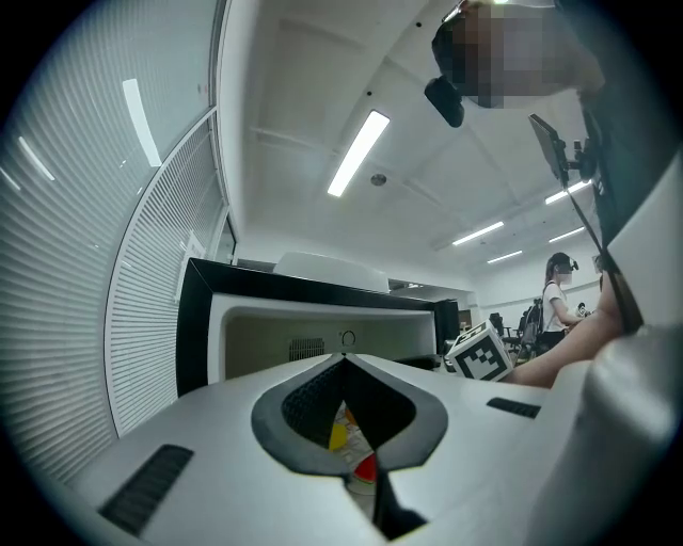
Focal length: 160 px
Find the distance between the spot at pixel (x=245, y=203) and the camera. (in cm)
210.2 centimeters
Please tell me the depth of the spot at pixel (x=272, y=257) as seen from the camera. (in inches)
98.6 inches
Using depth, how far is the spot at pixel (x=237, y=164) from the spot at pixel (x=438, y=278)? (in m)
4.900 meters
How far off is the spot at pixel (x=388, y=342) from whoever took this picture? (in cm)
38.3 centimeters
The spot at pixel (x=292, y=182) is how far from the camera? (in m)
2.488 meters
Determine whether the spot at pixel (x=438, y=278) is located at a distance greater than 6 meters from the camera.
no
